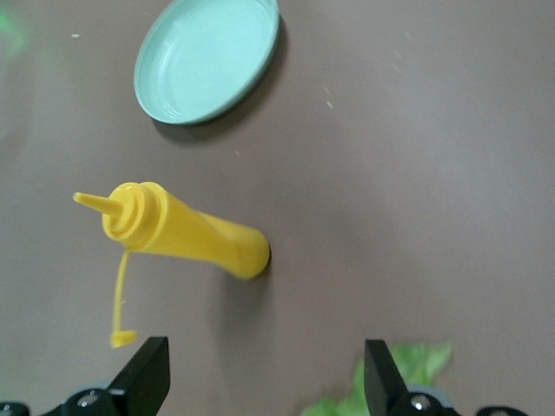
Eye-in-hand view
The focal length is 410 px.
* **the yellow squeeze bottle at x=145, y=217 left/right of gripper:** left
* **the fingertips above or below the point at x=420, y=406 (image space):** above
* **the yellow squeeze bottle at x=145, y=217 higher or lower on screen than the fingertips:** higher
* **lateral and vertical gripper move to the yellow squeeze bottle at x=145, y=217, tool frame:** left by 79 millimetres; up by 43 millimetres
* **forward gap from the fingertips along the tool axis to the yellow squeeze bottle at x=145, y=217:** 86 millimetres
